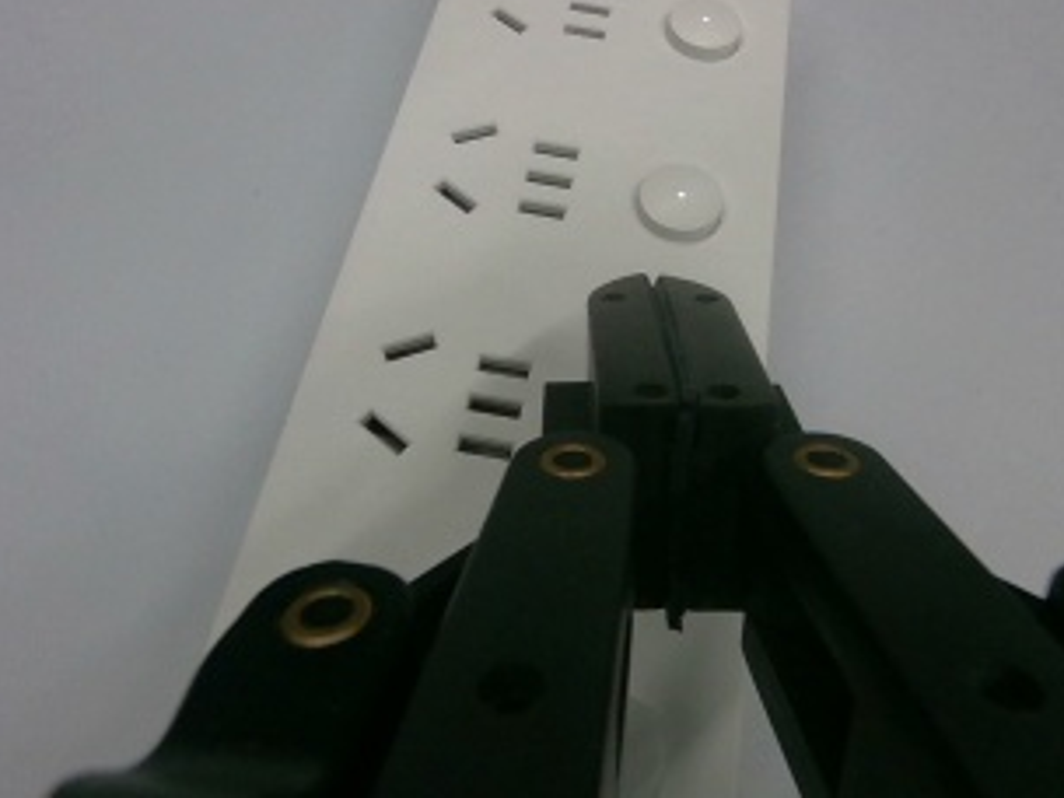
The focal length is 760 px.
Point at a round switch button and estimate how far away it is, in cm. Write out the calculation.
Position in the image: (680, 197)
Opposite edges: (638, 203), (722, 203)
Span in pixels = 722 - 638 = 84 px
Real span ~ 1.4 cm
Distance = focal length * real span / span in pixels = 760 * 1.4 / 84 = 12.7 cm
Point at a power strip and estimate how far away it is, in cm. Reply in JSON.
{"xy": [558, 222], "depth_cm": 12.6}
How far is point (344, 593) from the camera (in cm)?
6.3
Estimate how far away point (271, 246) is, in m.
0.152
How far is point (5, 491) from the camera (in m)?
0.127
